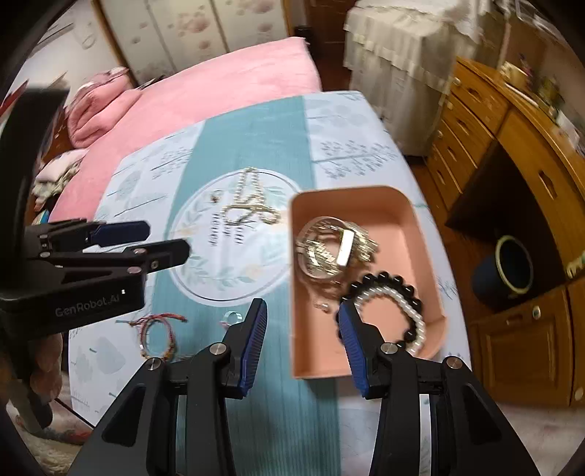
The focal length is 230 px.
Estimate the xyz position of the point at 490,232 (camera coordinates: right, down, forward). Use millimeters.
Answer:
(1022, -105, 902)

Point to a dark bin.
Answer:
(508, 271)

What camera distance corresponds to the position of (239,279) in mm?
248

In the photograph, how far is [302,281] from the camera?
0.730ft

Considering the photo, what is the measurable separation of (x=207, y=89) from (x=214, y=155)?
0.876 m

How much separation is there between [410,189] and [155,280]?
0.372 m

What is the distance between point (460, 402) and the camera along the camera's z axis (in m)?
0.046

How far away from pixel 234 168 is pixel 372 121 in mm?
260

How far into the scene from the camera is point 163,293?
0.829ft

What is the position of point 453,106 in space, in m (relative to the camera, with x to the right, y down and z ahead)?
(0.624, -0.600, 0.621)

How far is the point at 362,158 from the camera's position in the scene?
1.000 ft

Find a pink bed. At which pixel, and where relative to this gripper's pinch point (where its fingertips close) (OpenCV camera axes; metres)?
(219, 81), offset (-0.439, -0.944, 0.751)

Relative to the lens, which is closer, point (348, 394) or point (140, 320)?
point (348, 394)

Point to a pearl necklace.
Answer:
(249, 205)

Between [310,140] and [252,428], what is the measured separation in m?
0.402

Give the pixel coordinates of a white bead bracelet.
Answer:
(399, 297)

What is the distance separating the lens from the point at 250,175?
1.041 ft

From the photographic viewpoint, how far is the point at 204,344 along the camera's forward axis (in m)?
0.219

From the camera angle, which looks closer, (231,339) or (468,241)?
(231,339)

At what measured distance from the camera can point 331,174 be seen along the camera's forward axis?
296 millimetres

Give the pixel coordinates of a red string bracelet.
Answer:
(157, 331)

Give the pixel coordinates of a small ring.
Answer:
(215, 198)
